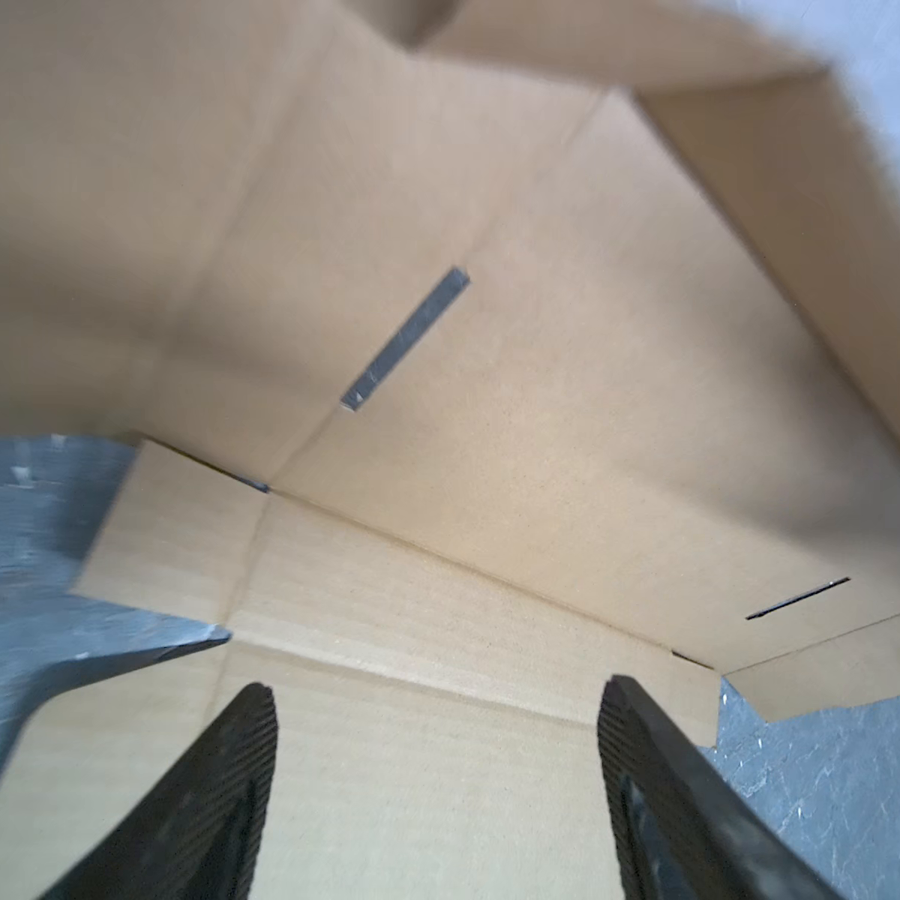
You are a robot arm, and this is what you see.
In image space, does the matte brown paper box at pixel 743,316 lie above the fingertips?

yes

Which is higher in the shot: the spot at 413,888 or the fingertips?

the fingertips

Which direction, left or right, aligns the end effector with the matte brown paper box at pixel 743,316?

right

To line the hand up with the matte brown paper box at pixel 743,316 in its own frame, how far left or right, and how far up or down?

right by 9 cm, then up by 5 cm

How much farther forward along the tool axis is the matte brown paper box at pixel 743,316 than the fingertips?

8 cm

